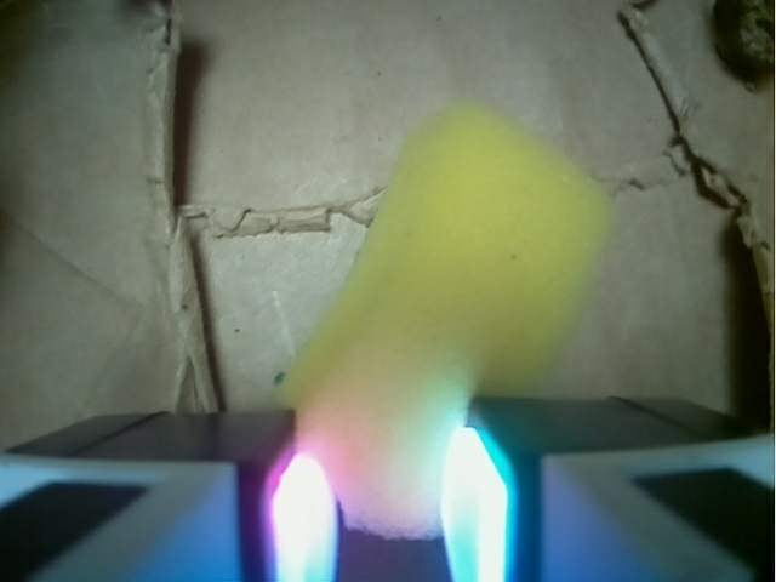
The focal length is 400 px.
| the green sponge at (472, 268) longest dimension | 0.081 meters. |
